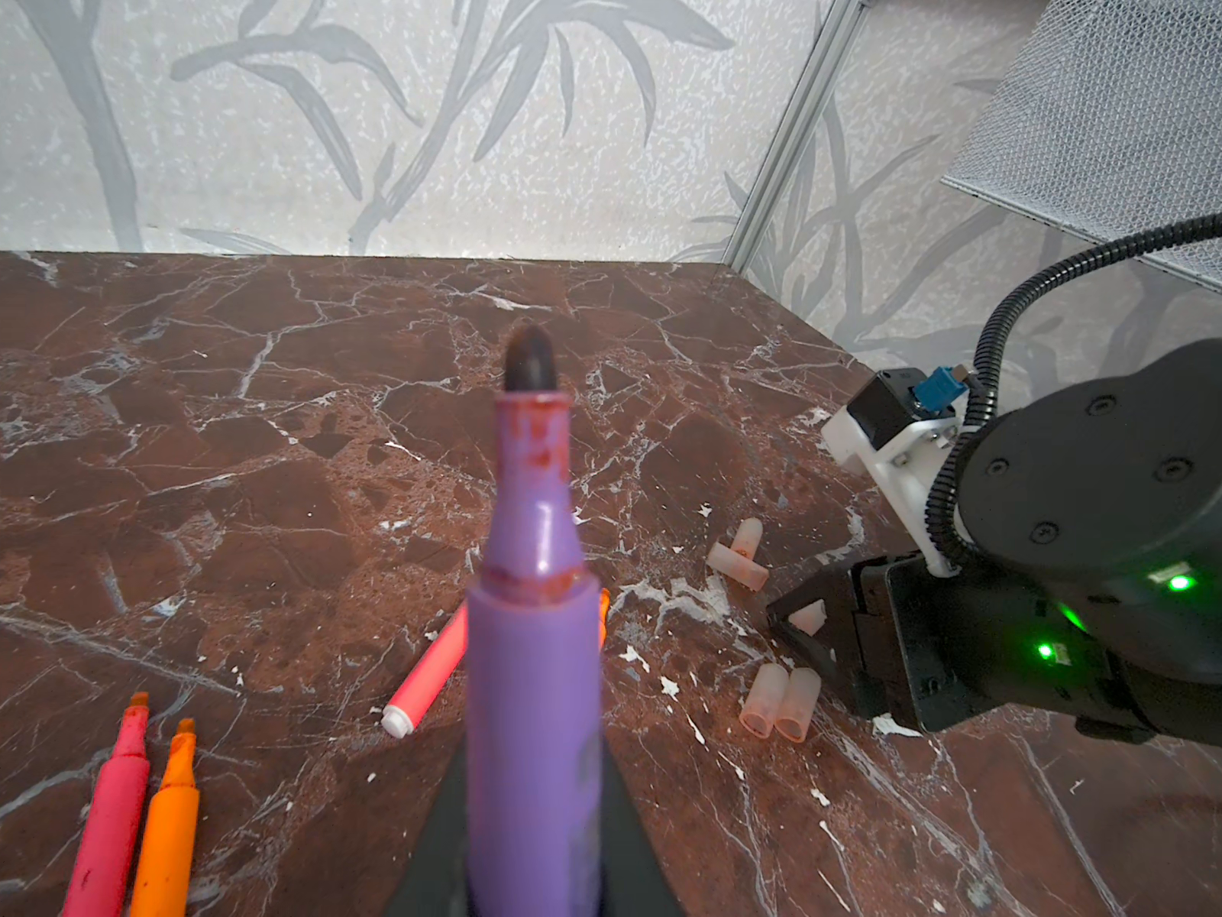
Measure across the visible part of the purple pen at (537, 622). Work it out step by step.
Actual size ≈ 1.5 cm
Edge pixels: (467, 622), (602, 623)
Size in the image = √((602 − 467)² + (623 − 622)²) = 135 px
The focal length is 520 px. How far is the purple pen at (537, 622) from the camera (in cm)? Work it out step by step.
Distance from the camera = focal length × actual size / size in the image = 520 × 1.5 / 135 = 5.8 cm
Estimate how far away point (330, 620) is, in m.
0.26
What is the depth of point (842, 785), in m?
0.26
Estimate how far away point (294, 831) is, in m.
0.19
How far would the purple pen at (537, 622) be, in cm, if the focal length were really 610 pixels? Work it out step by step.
Distance from the camera = focal length × actual size / size in the image = 610 × 1.5 / 135 = 6.8 cm
